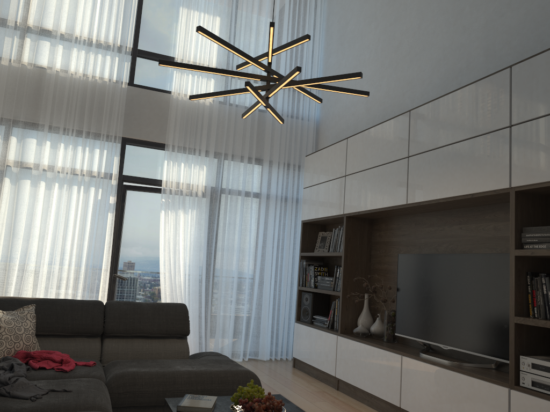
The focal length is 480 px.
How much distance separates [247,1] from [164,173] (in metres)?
2.49

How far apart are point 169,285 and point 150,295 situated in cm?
64

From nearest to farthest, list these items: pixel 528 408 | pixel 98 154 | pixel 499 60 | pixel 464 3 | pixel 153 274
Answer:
pixel 528 408
pixel 499 60
pixel 464 3
pixel 98 154
pixel 153 274

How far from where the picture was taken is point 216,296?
5.60 metres

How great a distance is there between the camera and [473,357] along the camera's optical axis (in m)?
3.45

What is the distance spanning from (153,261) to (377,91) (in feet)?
10.6

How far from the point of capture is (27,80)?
5006 mm

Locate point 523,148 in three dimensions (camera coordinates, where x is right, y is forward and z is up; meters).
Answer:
(1.49, 2.86, 0.34)

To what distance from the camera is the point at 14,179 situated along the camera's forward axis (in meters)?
4.85

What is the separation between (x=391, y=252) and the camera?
4494mm

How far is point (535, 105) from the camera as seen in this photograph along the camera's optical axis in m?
2.81

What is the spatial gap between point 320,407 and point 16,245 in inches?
135

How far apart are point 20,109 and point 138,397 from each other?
11.8 ft

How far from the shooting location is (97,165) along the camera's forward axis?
5.19 metres

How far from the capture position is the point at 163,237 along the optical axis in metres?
5.37

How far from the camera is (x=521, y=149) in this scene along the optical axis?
287 centimetres

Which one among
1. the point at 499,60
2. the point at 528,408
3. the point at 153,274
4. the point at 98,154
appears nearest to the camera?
the point at 528,408

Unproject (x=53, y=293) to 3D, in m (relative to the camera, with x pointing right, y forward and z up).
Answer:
(-2.28, 4.90, -0.90)

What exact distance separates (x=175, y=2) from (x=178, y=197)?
2537 millimetres

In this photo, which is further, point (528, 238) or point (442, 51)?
point (442, 51)

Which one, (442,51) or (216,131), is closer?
(442,51)

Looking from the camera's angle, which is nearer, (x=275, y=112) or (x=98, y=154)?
(x=275, y=112)

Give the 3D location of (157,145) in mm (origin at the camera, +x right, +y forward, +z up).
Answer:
(-1404, 5671, 726)
